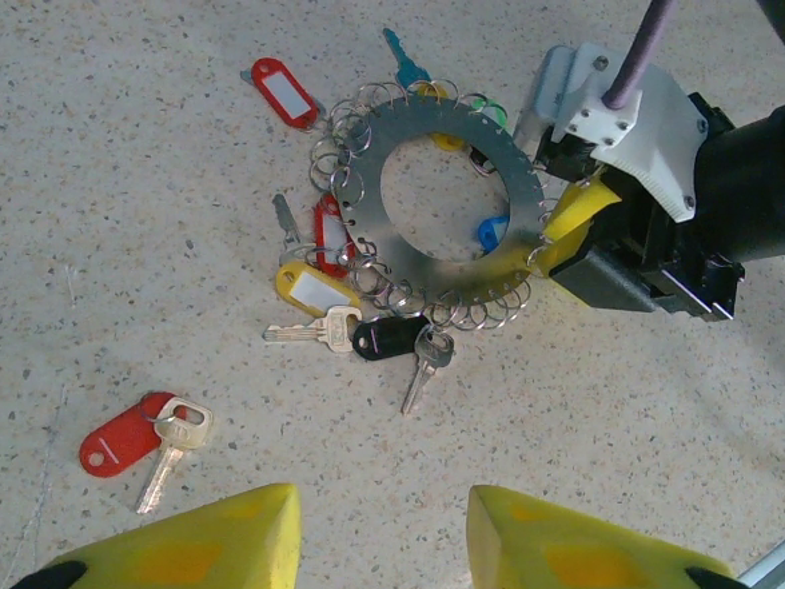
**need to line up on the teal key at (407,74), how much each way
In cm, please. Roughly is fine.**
Approximately 1 cm right and 6 cm up.

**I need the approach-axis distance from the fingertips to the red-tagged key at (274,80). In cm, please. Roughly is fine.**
The red-tagged key at (274,80) is 27 cm ahead.

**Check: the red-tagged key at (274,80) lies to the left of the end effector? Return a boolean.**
true

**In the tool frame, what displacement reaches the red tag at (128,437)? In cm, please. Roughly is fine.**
Measured from the fingertips in the end effector's frame, the red tag at (128,437) lies 12 cm left, 8 cm down and 12 cm forward.

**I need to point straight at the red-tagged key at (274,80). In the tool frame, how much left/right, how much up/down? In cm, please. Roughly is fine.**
It's 7 cm left and 6 cm up in the gripper's frame.

